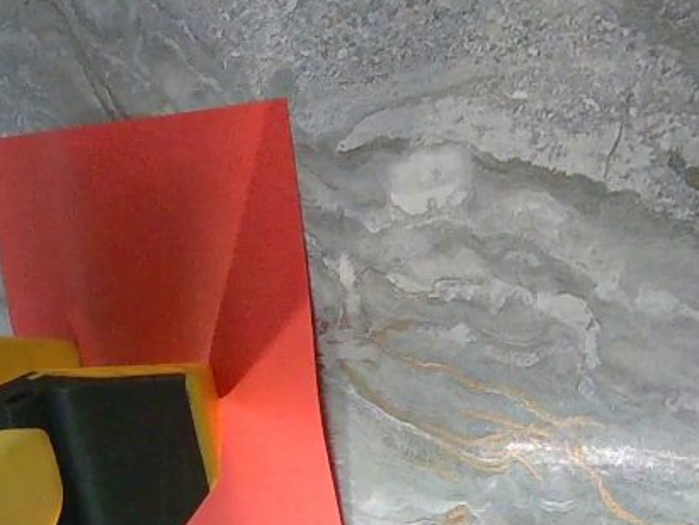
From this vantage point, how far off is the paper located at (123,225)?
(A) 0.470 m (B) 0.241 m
(B)
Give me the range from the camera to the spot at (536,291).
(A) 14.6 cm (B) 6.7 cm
(A)
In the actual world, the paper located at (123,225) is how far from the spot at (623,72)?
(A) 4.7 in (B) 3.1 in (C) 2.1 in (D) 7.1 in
(D)
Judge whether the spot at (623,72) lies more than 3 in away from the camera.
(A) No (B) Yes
(B)
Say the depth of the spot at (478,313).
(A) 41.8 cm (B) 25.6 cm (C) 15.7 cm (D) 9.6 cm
(C)
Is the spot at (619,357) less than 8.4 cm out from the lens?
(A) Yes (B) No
(B)
